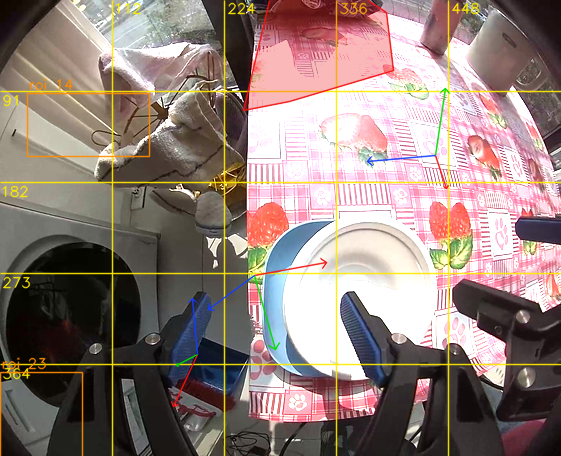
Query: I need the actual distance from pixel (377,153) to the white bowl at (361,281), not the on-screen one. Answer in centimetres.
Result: Somewhere around 14.5cm.
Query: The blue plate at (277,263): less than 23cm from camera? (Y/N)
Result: Y
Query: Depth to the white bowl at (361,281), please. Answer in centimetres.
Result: 17.7cm from the camera.
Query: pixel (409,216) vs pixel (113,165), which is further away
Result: That would be pixel (113,165).
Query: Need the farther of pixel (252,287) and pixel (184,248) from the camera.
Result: Pixel (184,248), I'd say.
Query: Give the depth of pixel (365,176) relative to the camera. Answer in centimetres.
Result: Roughly 21.2cm.
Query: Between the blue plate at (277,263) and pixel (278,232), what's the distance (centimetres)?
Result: 3.9cm or so.
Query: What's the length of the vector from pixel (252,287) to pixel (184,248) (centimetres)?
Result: Roughly 70.9cm.
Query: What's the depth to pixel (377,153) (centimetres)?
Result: It's 21.3cm away.
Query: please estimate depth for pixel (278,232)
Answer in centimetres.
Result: 21.0cm from the camera.
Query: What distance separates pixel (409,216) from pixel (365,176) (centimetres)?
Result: My estimate is 6.5cm.
